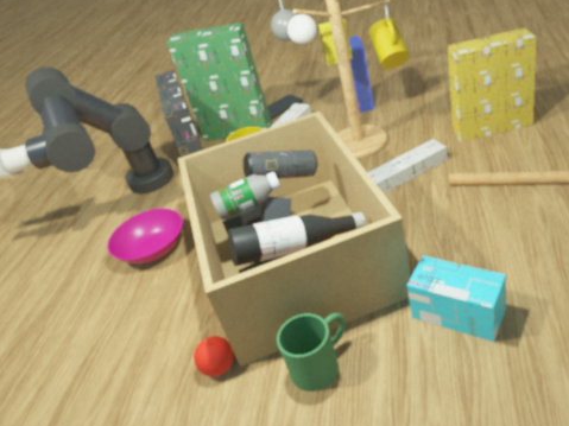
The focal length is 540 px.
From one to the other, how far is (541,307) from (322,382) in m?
0.35

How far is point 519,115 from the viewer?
1.16 m

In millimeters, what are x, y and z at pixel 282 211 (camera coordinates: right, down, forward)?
(-3, -3, 991)

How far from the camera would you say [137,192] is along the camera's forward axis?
4.399 ft

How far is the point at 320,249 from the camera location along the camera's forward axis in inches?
30.48

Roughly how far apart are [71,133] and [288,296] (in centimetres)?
57.1

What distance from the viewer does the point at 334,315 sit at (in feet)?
2.63

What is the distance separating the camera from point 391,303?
879mm

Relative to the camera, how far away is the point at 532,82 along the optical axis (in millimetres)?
1108

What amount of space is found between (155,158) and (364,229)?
71.6cm

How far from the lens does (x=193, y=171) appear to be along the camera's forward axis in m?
1.09

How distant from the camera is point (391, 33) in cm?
110.4

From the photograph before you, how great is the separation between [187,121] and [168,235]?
0.28 metres

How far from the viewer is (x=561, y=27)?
152.6 cm

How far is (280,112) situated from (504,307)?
886mm

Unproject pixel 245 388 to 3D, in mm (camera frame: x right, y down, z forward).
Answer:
(-57, 264, 830)

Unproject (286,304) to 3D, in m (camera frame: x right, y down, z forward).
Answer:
(0.005, 0.137, 0.817)

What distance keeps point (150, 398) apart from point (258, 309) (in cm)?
22.6
